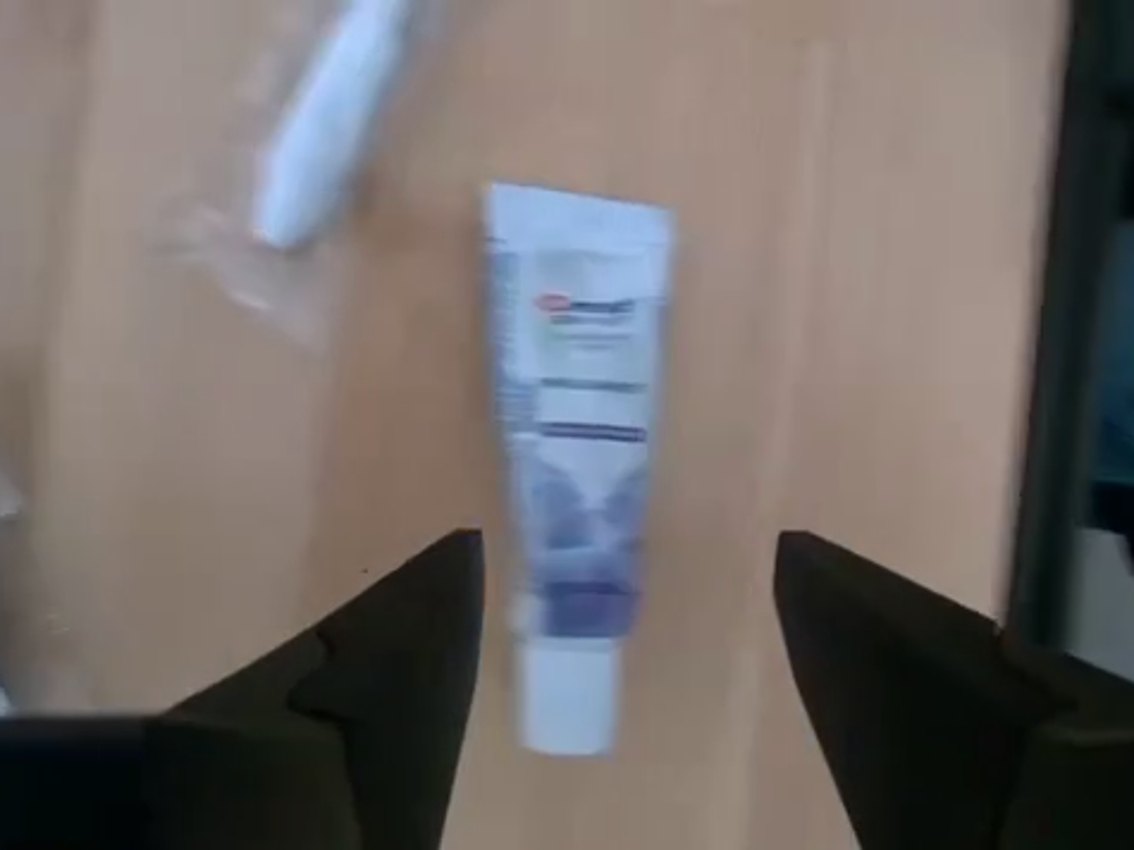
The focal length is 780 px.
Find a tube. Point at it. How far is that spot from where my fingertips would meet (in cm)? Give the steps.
Where the fingertips would meet: pixel (636, 572), depth ≈ 11.0 cm
Tube: pixel (576, 247), depth ≈ 14.7 cm
Forward = object depth - fingertip depth = 14.7 - 11.0 = 3.7 cm
Right of the fingertips ≈ -0.8 cm
Down from the fingertips ≈ -5.5 cm
Total distance = √(forward² + right² + down²) = √(3.7² + (-0.8)² + (-5.5)²) = 6.7 cm
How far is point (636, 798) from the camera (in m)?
0.16
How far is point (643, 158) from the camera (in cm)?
15.5
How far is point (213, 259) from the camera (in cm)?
13.7
